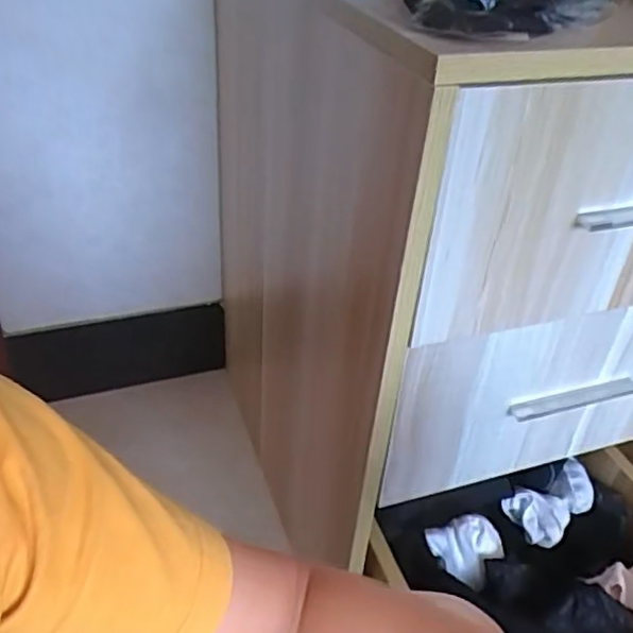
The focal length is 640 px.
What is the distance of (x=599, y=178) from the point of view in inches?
17.38

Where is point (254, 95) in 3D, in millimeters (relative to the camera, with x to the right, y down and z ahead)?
(-79, -282, 815)

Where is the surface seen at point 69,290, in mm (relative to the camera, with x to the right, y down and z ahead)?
(-417, -44, 1082)

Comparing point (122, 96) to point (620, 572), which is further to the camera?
point (122, 96)

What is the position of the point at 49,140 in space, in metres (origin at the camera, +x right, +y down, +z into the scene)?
(-0.385, -0.253, 0.924)

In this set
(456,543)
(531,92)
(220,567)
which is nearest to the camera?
(220,567)

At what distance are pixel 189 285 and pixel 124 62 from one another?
372 mm

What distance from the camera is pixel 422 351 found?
488mm

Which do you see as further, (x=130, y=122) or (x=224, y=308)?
(x=224, y=308)

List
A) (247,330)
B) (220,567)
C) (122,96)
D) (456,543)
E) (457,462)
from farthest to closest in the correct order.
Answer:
(247,330) → (122,96) → (456,543) → (457,462) → (220,567)

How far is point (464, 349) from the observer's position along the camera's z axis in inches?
19.66

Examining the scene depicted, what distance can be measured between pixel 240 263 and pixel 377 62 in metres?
0.627

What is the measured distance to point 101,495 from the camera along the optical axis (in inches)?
10.42

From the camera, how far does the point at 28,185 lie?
0.970 meters

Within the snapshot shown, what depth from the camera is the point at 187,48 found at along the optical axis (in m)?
0.894

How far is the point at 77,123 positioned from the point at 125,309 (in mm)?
328

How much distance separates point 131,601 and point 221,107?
79.7cm

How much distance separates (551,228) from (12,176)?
81.5 centimetres

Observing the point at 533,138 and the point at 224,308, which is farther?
the point at 224,308

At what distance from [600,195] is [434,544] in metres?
0.389

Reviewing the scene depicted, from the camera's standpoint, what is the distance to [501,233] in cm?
44.7

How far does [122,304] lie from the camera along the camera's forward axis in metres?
1.102

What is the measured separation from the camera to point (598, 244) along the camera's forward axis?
0.467 metres
